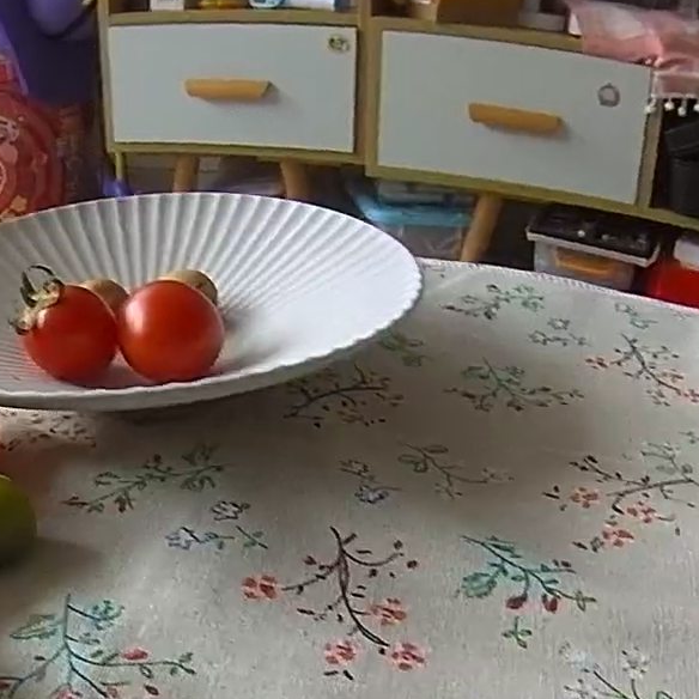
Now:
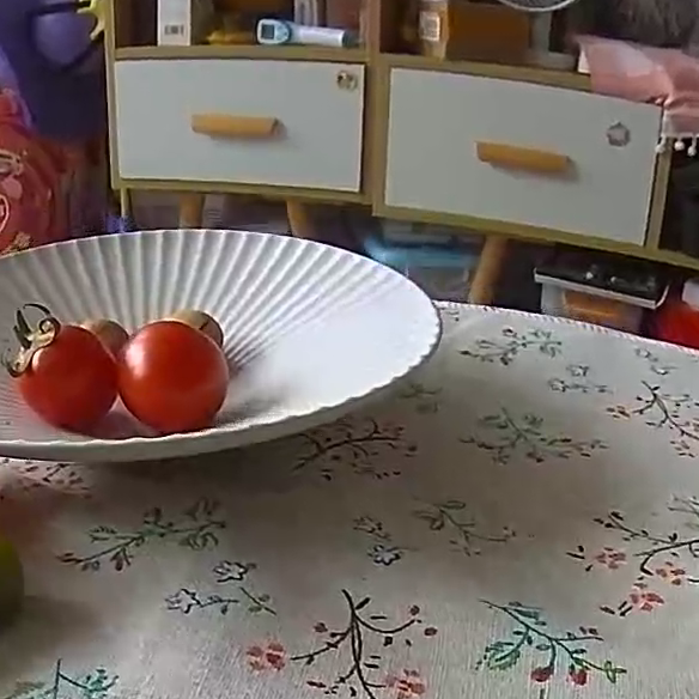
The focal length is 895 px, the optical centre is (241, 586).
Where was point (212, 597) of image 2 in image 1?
[209, 534]
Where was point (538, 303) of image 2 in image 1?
[530, 260]
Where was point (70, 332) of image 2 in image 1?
[72, 291]
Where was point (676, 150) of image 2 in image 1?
[667, 110]
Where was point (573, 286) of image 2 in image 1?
[565, 244]
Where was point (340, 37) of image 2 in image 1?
[332, 1]
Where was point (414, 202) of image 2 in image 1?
[406, 163]
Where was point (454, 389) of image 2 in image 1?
[438, 342]
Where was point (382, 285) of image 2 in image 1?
[369, 244]
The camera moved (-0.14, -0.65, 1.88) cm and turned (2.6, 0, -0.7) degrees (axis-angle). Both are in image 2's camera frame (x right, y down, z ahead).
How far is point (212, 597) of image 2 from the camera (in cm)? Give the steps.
Same point in image 1: (209, 534)
Lens distortion: small
Corrected for the turn = (209, 534) rotated by (-2.6, 0, 0.7) degrees = (209, 574)
Parallax in y = 574 - 597 = -23 px
Pixels from centre = 574 - 586 = -12 px
Depth = (focal length × move down - pixels from centre × move ahead) / parallax = (895 × (-0.65) - (-12) × 1.88) / (-23) = (-581.75 - (-22.56)) / (-23) = -559.19 / (-23) = 24.3 cm
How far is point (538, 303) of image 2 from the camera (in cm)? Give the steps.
Same point in image 1: (530, 260)
Lens distortion: too large to triangulate
Depth ≈ 120.8 cm
